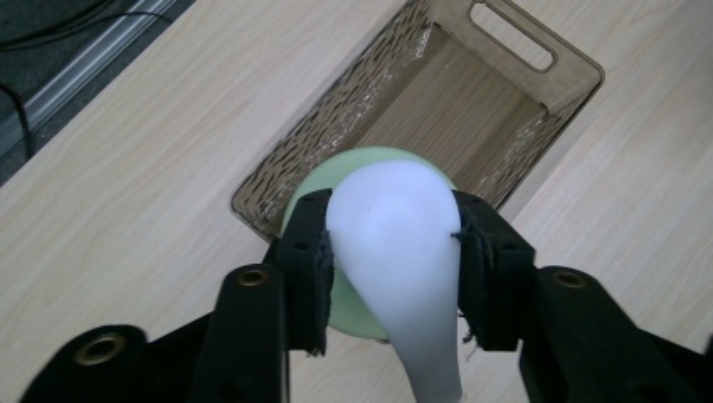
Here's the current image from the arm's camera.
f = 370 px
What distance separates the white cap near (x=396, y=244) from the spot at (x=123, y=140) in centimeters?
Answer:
35.6 centimetres
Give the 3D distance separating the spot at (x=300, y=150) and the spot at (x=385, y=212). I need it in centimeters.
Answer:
22.8 centimetres
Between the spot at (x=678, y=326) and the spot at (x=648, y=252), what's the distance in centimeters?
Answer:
6.8 centimetres
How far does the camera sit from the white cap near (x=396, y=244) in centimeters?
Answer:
9.2 centimetres
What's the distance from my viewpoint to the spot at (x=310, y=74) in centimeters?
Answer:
35.9 centimetres
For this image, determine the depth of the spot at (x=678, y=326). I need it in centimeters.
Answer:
32.2 centimetres
